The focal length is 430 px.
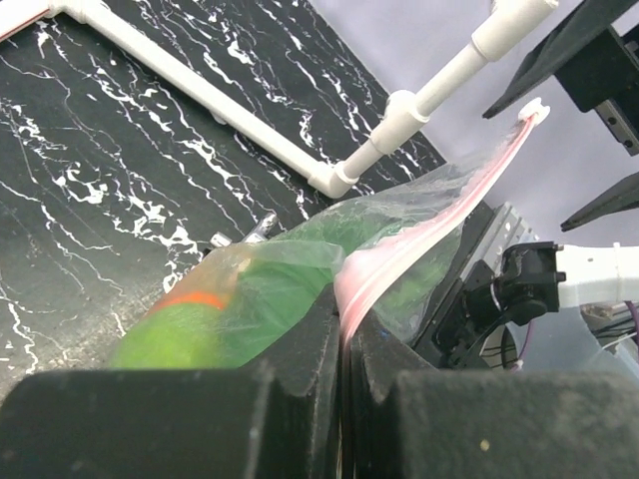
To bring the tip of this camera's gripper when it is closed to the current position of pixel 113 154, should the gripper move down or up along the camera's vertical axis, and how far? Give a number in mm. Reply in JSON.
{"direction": "up", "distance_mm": 104}

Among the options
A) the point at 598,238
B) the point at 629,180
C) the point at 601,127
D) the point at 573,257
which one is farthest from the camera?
the point at 598,238

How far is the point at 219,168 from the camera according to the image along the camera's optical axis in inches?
19.80

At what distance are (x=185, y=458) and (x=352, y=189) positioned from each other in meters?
0.58

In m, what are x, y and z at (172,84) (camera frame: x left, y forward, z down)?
(0.169, 0.513, -0.180)

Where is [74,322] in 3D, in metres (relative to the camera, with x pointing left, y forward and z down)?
(0.196, 0.359, 0.067)

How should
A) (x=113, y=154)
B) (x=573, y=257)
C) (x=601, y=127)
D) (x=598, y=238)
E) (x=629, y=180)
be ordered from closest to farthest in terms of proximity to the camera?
(x=629, y=180)
(x=113, y=154)
(x=573, y=257)
(x=601, y=127)
(x=598, y=238)

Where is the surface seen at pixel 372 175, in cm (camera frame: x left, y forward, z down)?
(-8.1, 64.2, -9.6)

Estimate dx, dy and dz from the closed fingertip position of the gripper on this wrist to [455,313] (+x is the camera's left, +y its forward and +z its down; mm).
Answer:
(-180, 434, 83)

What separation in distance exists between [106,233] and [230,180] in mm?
148

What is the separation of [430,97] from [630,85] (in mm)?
188

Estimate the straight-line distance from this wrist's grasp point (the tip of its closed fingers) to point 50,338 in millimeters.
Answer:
299

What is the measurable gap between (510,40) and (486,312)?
0.34 metres

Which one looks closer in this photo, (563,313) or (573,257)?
(573,257)

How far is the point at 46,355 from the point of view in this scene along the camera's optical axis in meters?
0.34

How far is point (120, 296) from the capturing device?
0.39 metres

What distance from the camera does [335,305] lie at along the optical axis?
0.12 meters

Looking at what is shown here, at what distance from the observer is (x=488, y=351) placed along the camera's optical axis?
1.966ft

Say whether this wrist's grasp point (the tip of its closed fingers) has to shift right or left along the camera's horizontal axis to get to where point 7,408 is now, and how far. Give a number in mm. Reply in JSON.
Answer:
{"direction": "left", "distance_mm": 32}

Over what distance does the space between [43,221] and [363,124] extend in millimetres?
464

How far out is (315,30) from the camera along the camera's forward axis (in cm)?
73.6

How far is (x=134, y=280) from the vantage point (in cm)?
39.9

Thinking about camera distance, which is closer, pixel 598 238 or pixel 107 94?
pixel 107 94

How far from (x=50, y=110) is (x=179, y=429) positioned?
489 millimetres

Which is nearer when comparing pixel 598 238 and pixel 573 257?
pixel 573 257

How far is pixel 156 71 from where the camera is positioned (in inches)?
19.79

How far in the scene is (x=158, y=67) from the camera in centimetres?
49.9
